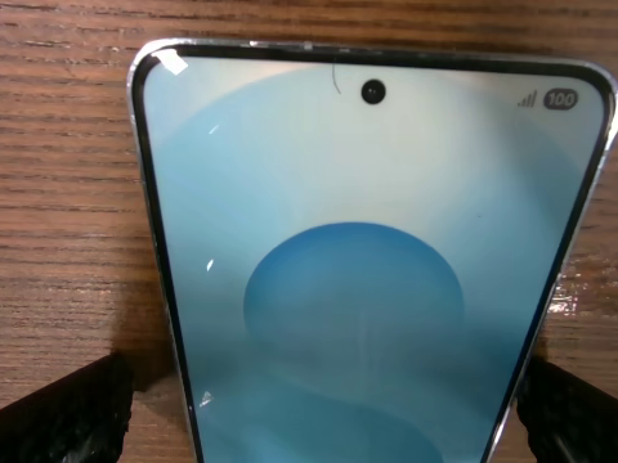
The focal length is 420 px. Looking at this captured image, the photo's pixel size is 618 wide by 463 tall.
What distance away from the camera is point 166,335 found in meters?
0.093

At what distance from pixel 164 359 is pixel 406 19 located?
0.085m

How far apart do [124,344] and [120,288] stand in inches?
0.62

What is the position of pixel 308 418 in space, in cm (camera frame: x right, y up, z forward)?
(0.0, -4.1, 9.2)

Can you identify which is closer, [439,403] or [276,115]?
[276,115]

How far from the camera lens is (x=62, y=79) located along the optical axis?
6.9cm

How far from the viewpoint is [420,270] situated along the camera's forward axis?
0.071 m

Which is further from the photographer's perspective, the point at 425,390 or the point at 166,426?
the point at 166,426

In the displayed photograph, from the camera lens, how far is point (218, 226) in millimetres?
71

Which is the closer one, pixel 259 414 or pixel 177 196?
pixel 177 196

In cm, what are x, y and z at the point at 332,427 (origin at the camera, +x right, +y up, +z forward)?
(0.5, -4.4, 9.2)

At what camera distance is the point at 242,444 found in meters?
0.098

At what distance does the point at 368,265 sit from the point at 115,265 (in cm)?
5.1

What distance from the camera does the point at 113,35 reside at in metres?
0.065

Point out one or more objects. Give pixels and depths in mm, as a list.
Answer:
- phone (370,245): 70 mm

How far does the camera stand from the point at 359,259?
0.233ft

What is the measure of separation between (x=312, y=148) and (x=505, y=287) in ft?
0.137

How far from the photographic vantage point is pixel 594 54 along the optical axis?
0.062 metres
